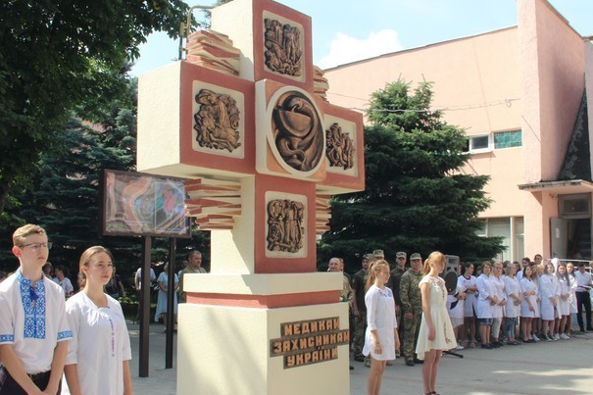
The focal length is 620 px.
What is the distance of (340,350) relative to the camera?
232 inches

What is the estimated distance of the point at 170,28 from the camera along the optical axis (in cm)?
1584

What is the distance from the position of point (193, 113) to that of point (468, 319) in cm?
1123

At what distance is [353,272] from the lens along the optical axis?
15626 mm

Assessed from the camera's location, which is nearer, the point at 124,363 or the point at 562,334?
the point at 124,363

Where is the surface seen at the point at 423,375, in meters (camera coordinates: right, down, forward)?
(1.67, 2.35, 8.11)

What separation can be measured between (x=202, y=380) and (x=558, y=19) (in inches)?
855

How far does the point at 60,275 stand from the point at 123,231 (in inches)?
296

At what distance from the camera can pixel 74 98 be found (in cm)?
1571

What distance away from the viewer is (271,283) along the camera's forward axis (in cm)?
519

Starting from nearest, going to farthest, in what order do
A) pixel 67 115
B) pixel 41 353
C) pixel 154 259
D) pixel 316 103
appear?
pixel 41 353 < pixel 316 103 < pixel 67 115 < pixel 154 259

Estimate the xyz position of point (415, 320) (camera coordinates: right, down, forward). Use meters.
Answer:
(2.24, 2.34, 11.70)

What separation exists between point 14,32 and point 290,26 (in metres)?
9.93

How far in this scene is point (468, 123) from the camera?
24213 mm

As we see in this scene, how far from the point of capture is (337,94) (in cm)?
2758

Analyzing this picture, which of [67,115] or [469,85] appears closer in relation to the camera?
[67,115]

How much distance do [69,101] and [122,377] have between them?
12674mm

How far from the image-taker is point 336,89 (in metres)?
27.8

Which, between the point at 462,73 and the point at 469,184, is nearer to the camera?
the point at 469,184

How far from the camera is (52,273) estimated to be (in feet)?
51.8

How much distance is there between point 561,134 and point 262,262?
65.0 ft

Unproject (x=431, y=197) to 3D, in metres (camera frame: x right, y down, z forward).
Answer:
(3.37, 0.01, 15.58)

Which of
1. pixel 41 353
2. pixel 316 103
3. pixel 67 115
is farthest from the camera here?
pixel 67 115
